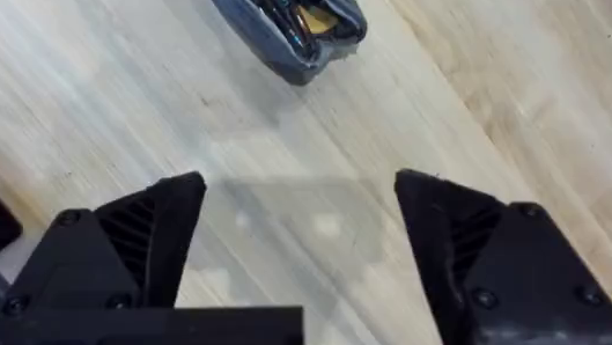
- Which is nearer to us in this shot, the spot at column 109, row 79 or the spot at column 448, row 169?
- Closer: the spot at column 109, row 79
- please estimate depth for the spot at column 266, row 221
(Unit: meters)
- The depth is 0.416 m.
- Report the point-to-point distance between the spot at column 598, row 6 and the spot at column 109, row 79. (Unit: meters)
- Just about 0.521 m.
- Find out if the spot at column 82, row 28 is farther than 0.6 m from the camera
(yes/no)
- No.
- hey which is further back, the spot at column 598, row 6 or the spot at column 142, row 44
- The spot at column 598, row 6 is the more distant one.
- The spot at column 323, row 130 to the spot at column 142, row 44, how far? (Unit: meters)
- Around 0.189 m, point to point.
